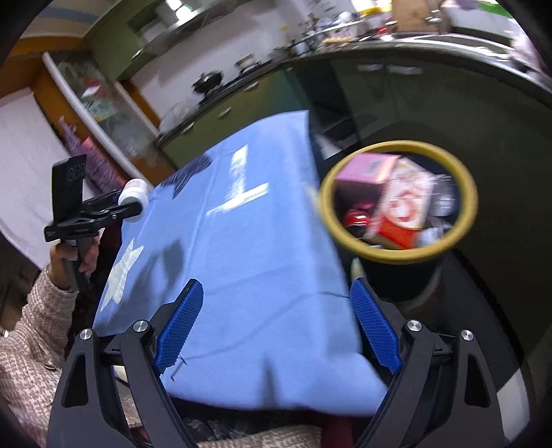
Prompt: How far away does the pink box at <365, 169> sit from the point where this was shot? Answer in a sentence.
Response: From the lens, the pink box at <365, 169> is about 11.1 inches away.

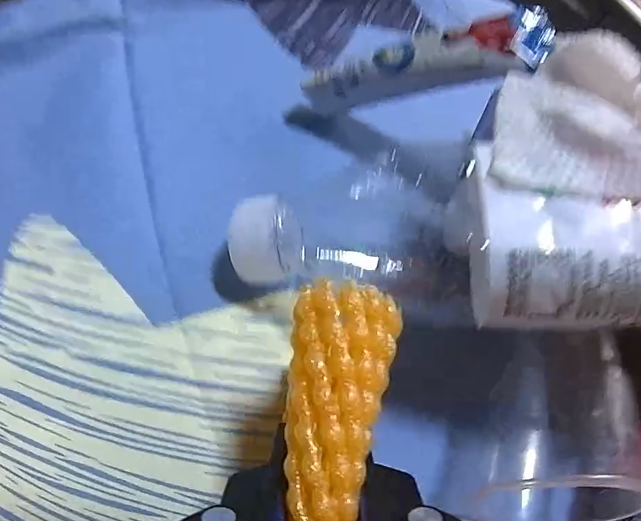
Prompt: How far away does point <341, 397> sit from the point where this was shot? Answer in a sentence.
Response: From the lens, point <341, 397> is about 3.7 inches away.

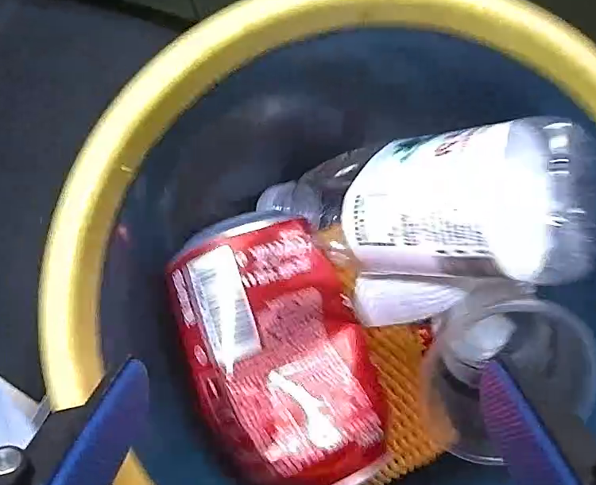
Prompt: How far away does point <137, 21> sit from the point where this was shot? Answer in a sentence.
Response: From the lens, point <137, 21> is about 34.4 inches away.

